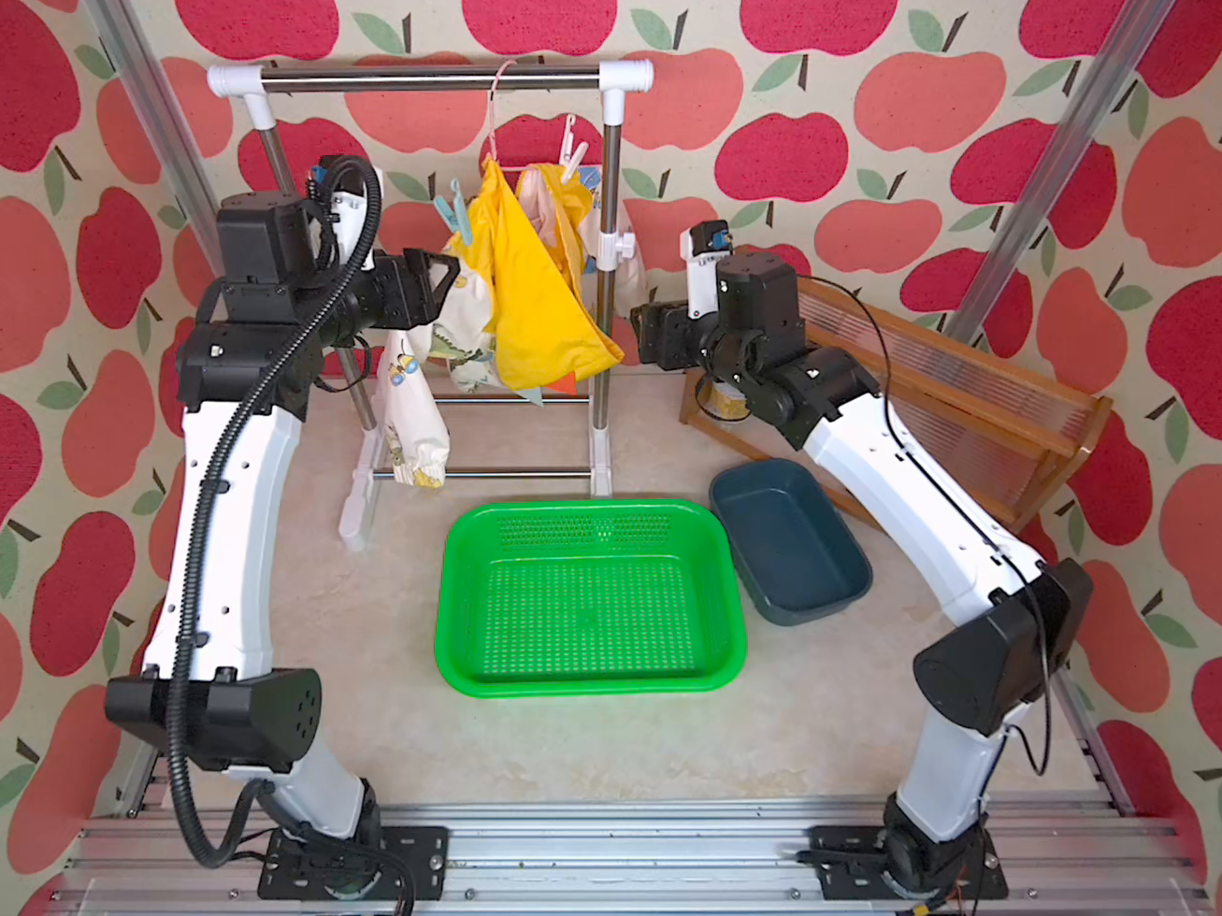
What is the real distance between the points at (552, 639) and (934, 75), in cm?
89.0
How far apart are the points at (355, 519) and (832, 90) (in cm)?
88.2
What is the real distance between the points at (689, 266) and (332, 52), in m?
0.55
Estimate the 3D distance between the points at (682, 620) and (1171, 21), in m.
0.92
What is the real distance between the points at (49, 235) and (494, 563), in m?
0.65
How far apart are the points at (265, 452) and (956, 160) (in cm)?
99.3
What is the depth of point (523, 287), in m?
0.79
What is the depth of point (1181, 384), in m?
0.76
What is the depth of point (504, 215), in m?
0.76
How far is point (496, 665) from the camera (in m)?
0.90
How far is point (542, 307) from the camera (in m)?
0.80
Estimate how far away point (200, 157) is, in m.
0.95
